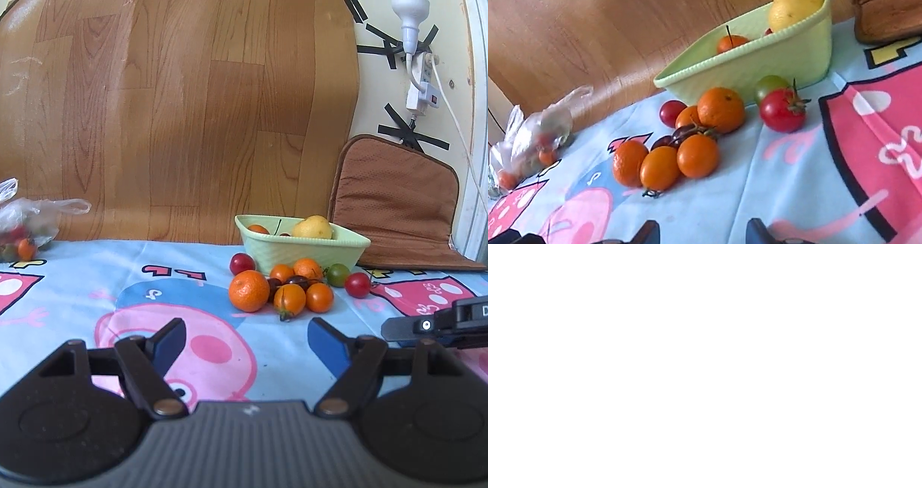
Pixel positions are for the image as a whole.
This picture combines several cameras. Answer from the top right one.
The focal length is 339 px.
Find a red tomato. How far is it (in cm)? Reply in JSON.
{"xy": [782, 109], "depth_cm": 21.0}
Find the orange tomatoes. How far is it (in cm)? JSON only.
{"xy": [680, 158], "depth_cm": 23.3}
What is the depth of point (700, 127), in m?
0.257
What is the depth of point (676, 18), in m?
0.462
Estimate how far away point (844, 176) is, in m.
0.161
